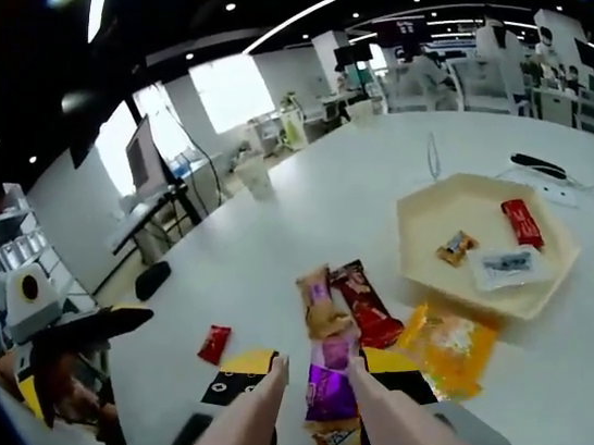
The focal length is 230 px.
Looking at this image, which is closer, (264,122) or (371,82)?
(371,82)

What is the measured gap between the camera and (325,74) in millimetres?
5416

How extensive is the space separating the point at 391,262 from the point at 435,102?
6.270 ft

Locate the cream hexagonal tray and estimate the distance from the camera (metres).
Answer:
(424, 257), 0.202 metres

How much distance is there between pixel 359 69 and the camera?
3050mm

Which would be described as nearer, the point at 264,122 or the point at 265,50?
the point at 264,122

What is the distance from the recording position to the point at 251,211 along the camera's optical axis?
0.479m

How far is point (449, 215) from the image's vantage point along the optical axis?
231 mm

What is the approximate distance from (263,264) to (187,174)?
6.406 ft

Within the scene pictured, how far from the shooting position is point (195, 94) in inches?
157.80

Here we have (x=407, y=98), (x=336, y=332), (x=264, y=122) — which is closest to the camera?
(x=336, y=332)

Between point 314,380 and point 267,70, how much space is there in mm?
6137

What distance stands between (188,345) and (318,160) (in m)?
0.518

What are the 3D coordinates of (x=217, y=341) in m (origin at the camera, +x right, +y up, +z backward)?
(-0.089, -0.124, -0.212)

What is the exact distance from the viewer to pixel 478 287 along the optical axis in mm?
140

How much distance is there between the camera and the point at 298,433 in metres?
0.116

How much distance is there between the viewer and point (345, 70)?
131.94 inches

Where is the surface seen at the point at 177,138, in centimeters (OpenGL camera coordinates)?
(-243.2, 172.8, -400.9)
